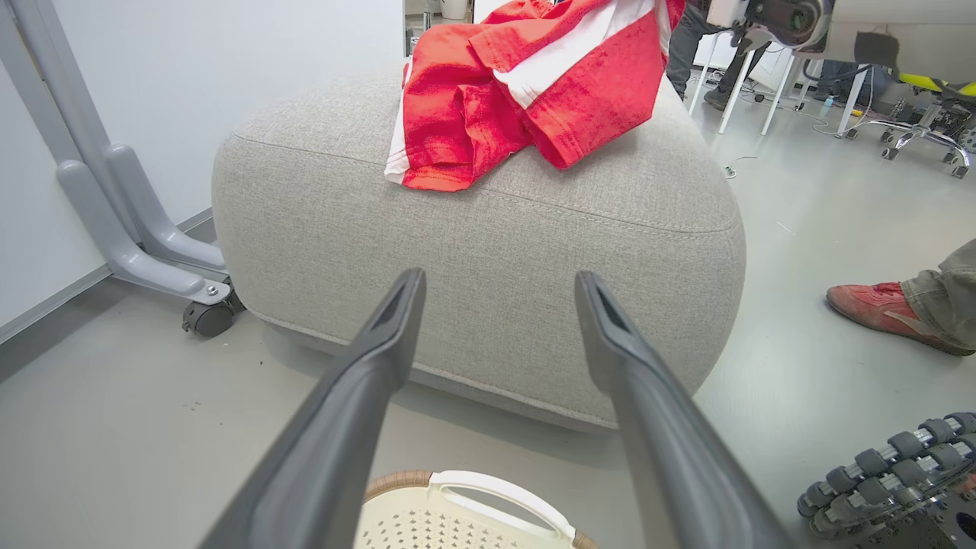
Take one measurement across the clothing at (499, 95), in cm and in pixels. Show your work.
Physical size: about 21.8 cm
Edges: (402, 95), (656, 95)
Size in the image = 656 - 402 = 254 px
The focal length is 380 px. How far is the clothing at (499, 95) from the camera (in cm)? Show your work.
Distance = focal length * physical size / size in the image = 380 * 21.8 / 254 = 32.6 cm
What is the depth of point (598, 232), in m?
0.299
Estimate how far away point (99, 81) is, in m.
0.487
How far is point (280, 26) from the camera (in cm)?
76.3
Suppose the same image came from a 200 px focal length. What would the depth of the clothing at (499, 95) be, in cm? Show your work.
Distance = focal length * physical size / size in the image = 200 * 21.8 / 254 = 17.2 cm
